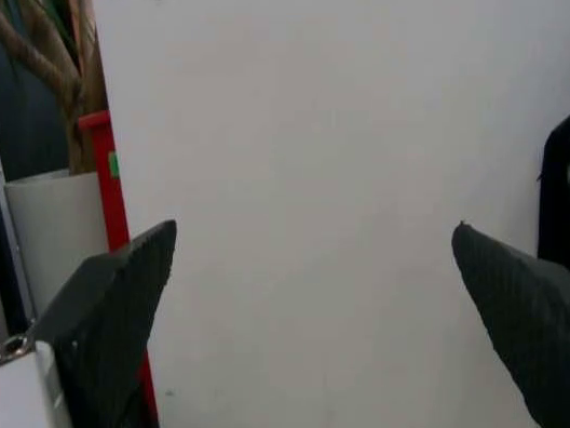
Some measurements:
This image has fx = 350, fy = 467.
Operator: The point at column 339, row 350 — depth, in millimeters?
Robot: 545
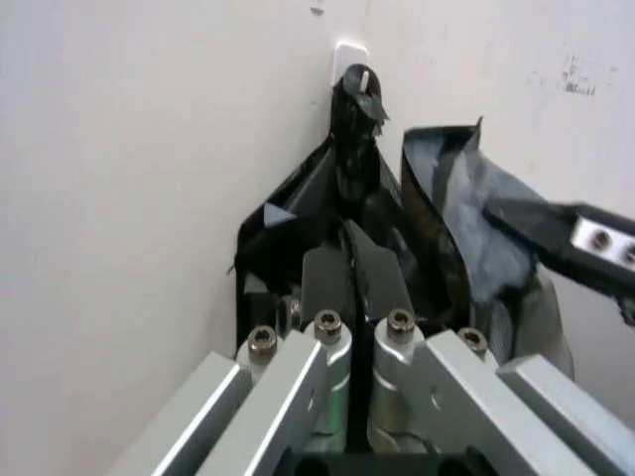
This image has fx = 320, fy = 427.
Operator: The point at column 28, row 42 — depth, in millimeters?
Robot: 278
